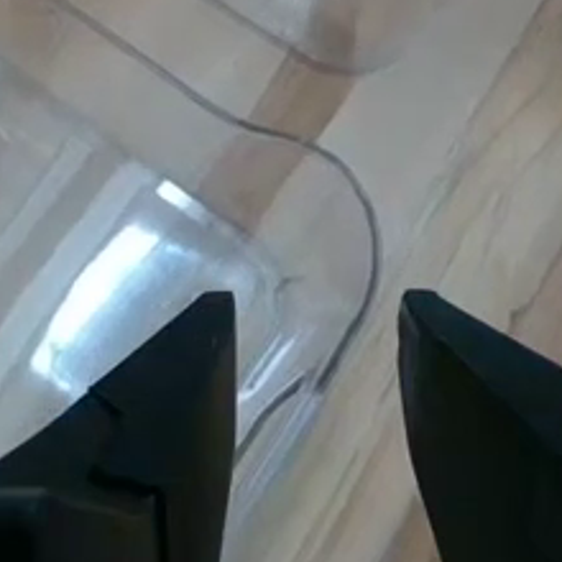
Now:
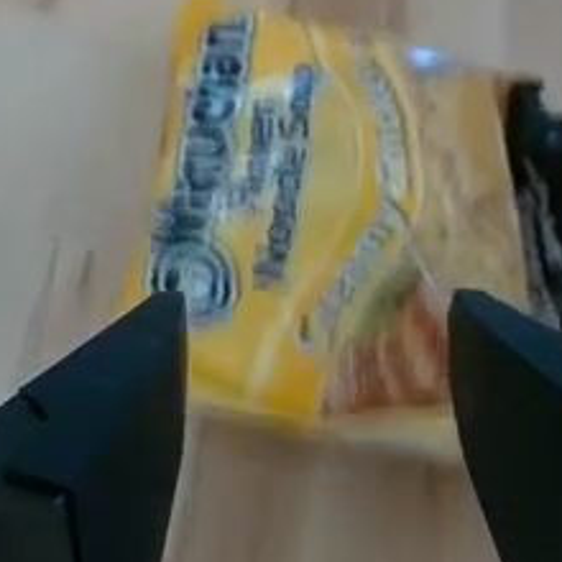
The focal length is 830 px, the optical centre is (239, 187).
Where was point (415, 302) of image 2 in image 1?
out of view
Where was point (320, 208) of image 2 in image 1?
out of view
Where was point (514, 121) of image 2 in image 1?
out of view
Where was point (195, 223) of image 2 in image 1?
out of view
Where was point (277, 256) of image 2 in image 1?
out of view
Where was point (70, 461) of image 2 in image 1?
on the gripper
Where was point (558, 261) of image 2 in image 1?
out of view
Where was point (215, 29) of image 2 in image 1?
out of view
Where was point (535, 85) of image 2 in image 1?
out of view
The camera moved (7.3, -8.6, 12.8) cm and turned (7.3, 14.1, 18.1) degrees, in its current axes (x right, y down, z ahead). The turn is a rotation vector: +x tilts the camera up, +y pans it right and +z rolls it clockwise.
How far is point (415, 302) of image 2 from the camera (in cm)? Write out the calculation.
Match in image 1: out of view, so can't triangulate
Estimated depth ≈ 20.7 cm
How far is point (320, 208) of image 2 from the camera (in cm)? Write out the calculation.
Match in image 1: out of view, so can't triangulate
Estimated depth ≈ 21.4 cm
